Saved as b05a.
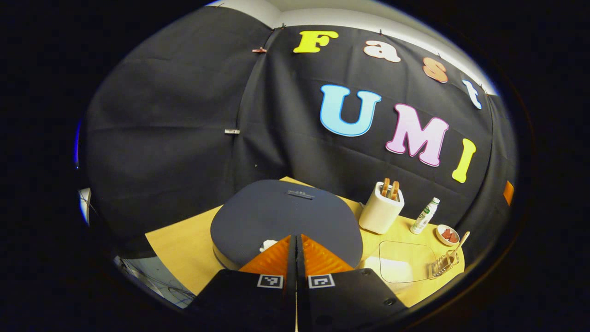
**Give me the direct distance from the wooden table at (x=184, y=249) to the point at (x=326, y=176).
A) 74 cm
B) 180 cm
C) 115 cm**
A

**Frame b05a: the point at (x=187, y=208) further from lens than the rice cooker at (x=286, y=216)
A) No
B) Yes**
B

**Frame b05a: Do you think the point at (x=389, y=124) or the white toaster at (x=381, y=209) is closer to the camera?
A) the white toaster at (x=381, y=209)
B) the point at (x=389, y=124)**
A

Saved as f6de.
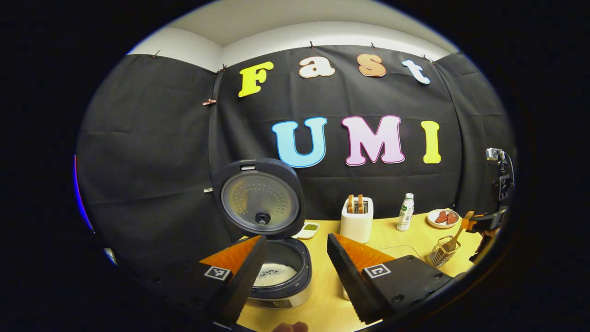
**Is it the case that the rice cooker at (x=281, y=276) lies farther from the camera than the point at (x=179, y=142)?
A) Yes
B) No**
B

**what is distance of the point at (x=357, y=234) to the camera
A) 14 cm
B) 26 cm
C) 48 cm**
C

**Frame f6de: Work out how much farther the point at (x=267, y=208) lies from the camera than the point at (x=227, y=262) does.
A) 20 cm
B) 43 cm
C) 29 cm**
C

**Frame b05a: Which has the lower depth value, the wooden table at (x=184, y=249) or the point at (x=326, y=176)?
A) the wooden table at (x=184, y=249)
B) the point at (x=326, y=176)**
A

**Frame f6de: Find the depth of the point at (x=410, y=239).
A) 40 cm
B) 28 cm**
A

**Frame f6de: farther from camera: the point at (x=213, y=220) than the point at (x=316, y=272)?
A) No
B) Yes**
B

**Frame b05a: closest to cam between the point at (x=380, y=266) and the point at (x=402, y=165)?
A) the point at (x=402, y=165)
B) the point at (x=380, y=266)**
B

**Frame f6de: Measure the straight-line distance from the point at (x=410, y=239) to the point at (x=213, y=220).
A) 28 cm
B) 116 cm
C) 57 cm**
B

